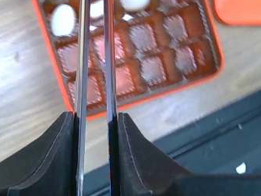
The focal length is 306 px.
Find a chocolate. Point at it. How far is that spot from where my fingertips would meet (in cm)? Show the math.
Where the fingertips would meet: pixel (95, 121), depth ≈ 14.9 cm
Chocolate: pixel (61, 20), depth ≈ 35.0 cm
Forward = object depth - fingertip depth = 35.0 - 14.9 = 20.1 cm
Right of the fingertips ≈ -4.7 cm
Down from the fingertips ≈ -9.0 cm
Straight-line distance = sqrt(forward^2 + right^2 + down^2) = sqrt(20.1^2 + (-4.7)^2 + (-9.0)^2) = 22.5 cm
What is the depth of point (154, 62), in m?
0.380
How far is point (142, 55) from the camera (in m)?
0.377
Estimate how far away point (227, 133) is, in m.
0.409
